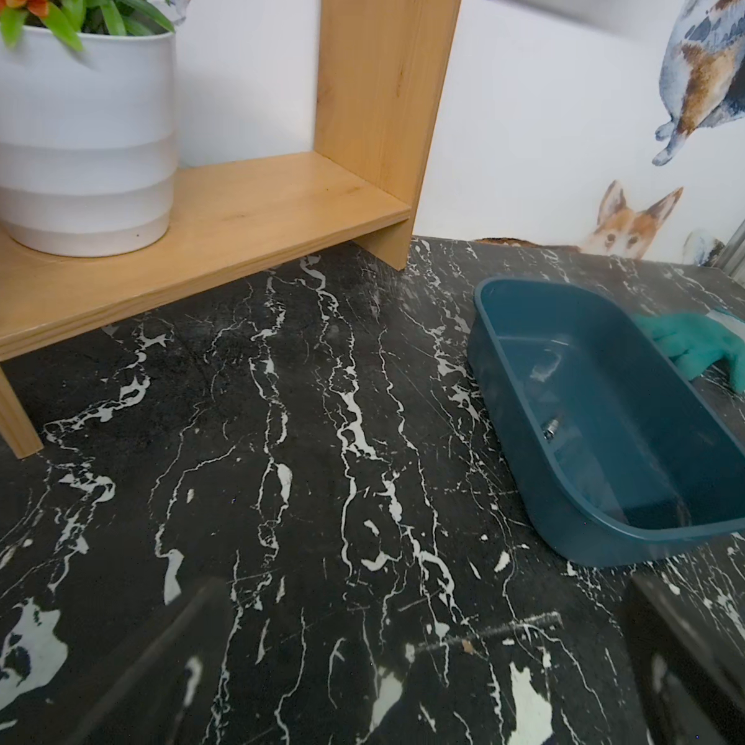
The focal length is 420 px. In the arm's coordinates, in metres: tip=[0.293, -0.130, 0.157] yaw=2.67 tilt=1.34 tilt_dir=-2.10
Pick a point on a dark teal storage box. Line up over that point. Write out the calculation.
Dark teal storage box: at (634, 474)
Spot straight below the gripper: (349, 740)
Offset right in the image ≈ 0.208 m
Offset up in the image ≈ 0.164 m
Image right, in the arm's axes = (cos(yaw), sin(yaw)) = (cos(2.67), sin(2.67)) = (-0.891, 0.454)
Image up, in the arm's axes = (-sin(yaw), cos(yaw)) = (-0.454, -0.891)
Move = offset right · image right + offset up · image up = 0.208 · (-0.891, 0.454) + 0.164 · (-0.454, -0.891) = (-0.260, -0.052) m
Goal = tip + move = (0.293, -0.130) + (-0.260, -0.052) = (0.033, -0.182) m
Distance to move = √((-0.260)² + (-0.052)²) = 0.265 m
Lined up before the move (within 0.02 m)? 0.265 ≥ 0.02, so no
